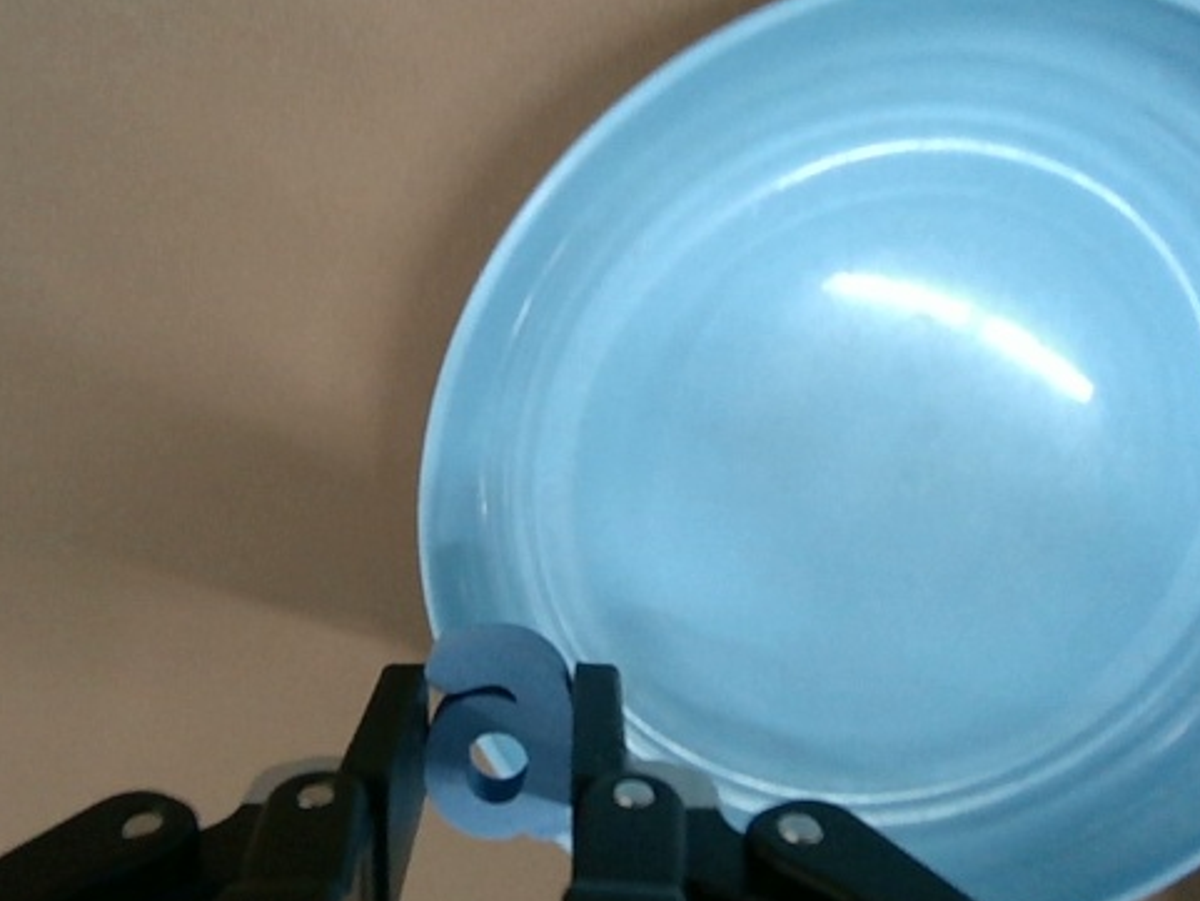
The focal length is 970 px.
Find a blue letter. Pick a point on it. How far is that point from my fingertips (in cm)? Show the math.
Where the fingertips would meet: at (498, 750), depth ~ 16.4 cm
Blue letter: at (495, 730), depth ~ 15.0 cm
Forward = object depth - fingertip depth = 15.0 - 16.4 = -1.4 cm
Right of the fingertips ~ 0.0 cm
Down from the fingertips ~ -0.9 cm
Distance = sqrt(forward**2 + right**2 + down**2) = sqrt((-1.4)**2 + 0.0**2 + (-0.9)**2) = 1.7 cm
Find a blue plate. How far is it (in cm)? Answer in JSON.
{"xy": [901, 425], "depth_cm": 19.7}
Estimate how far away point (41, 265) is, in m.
0.185
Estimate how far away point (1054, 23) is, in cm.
16.6
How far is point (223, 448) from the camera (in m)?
0.196
